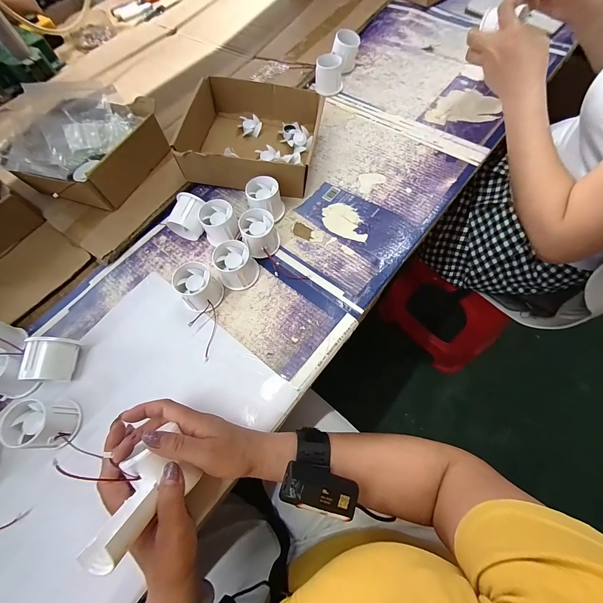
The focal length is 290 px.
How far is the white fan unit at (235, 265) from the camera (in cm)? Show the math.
Opposite edges: (222, 243), (249, 288)
Real size ≈ 7.5 cm
Size in pixels = sqrt((249 - 222)^2 + (288 - 243)^2) = 52 px
Depth = focal length * real size / size in pixels = 290 * 7.5 / 52 = 41.8 cm
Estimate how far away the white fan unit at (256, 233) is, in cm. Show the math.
Opposite edges: (251, 209), (266, 257)
Real size ≈ 7.5 cm
Size in pixels = sqrt((266 - 251)^2 + (257 - 209)^2) = 50 px
Depth = focal length * real size / size in pixels = 290 * 7.5 / 50 = 43.5 cm
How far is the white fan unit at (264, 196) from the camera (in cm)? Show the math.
Opposite edges: (275, 179), (275, 222)
Real size ≈ 6.8 cm
Size in pixels = 222 - 179 = 43 px
Depth = focal length * real size / size in pixels = 290 * 6.8 / 43 = 45.9 cm
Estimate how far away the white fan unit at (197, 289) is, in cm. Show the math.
Opposite edges: (181, 265), (216, 307)
Real size ≈ 7.4 cm
Size in pixels = sqrt((216 - 181)^2 + (307 - 265)^2) = 55 px
Depth = focal length * real size / size in pixels = 290 * 7.4 / 55 = 39.0 cm
